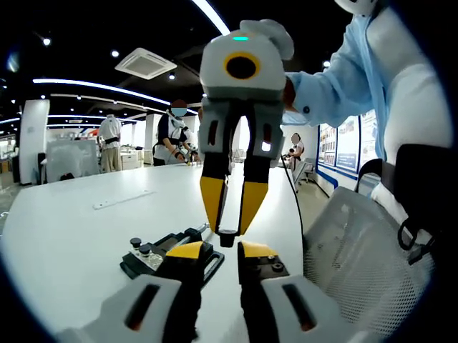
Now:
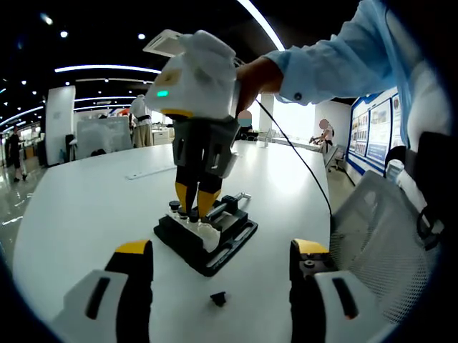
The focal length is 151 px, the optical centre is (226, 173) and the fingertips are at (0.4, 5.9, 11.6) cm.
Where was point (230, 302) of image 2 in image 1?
[203, 337]
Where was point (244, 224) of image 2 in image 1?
[210, 255]
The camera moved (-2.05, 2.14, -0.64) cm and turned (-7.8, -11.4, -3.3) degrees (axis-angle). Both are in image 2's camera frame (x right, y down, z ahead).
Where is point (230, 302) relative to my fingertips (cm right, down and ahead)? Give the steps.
Match in image 1: (203, 337)
Lens distortion: too large to triangulate
Estimated depth ≈ 13.3 cm
Right of the camera ≈ 0.5 cm
Down from the camera ≈ 15.7 cm
Offset = (right, down, depth) − fingertips = (0.5, 15.7, 13.3) − (0.4, 5.9, 11.6) = (0.1, 9.8, 1.7) cm
Would closing now pinch that exact spot? no
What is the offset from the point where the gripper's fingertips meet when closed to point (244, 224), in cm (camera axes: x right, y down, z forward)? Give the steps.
Match in image 1: (210, 255)
Lens distortion: too large to triangulate
Estimated depth ≈ 27.8 cm
Right of the camera ≈ 3.5 cm
Down from the camera ≈ 9.7 cm
Offset = (right, down, depth) − fingertips = (3.5, 9.7, 27.8) − (0.4, 5.9, 11.6) = (3.1, 3.8, 16.2) cm
Would closing now pinch that exact spot? no
